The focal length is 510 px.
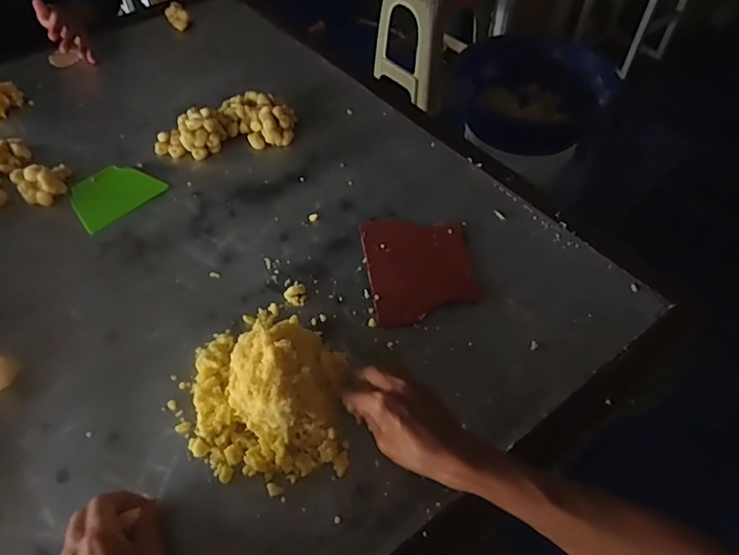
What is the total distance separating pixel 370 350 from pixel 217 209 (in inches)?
12.66

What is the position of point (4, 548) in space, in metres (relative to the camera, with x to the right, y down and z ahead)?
(-0.343, 0.256, 0.475)

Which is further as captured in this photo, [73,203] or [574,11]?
[574,11]

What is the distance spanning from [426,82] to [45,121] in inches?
54.75

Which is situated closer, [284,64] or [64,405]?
[64,405]

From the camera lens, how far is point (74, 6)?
1.068 m

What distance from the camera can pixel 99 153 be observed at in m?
0.810

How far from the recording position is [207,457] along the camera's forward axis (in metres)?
0.515

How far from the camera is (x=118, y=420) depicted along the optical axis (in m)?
0.544

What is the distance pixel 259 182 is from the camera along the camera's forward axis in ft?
2.542

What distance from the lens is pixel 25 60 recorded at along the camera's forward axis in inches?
39.39

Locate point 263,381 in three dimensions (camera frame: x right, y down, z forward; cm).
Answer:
(-10.5, 10.3, 50.4)

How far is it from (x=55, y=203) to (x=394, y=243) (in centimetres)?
50.0

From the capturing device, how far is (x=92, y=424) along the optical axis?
0.541m

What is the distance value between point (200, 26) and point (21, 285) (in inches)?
26.91

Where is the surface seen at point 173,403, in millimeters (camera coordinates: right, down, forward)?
(-213, 138, 553)

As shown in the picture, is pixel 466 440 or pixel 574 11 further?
pixel 574 11

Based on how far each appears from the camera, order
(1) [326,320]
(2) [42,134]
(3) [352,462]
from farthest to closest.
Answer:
(2) [42,134], (1) [326,320], (3) [352,462]

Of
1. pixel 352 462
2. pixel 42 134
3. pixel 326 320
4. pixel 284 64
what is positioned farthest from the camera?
pixel 284 64

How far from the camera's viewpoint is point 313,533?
471 mm

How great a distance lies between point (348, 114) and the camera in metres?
0.876

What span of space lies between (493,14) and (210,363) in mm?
2037

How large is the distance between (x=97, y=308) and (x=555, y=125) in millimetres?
1142
